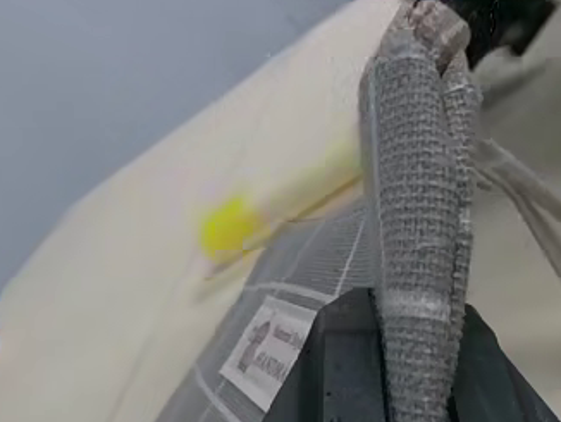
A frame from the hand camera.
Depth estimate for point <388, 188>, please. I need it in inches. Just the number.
3.0
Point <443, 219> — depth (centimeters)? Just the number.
7.1
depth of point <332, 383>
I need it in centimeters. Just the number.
6.6
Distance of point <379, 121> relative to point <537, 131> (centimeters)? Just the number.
17.2
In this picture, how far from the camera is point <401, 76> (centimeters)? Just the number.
8.1
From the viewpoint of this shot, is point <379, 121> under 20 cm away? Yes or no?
yes
